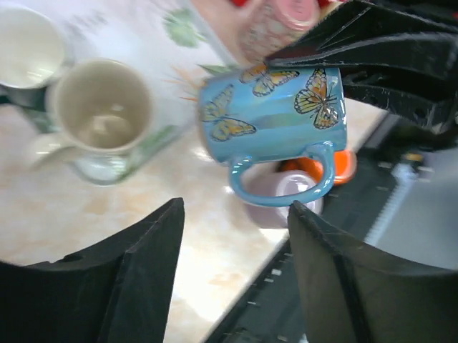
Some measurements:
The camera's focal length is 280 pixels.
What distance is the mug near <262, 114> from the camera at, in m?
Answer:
About 0.211 m from the camera.
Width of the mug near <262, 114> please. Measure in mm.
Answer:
Probably around 112 mm.
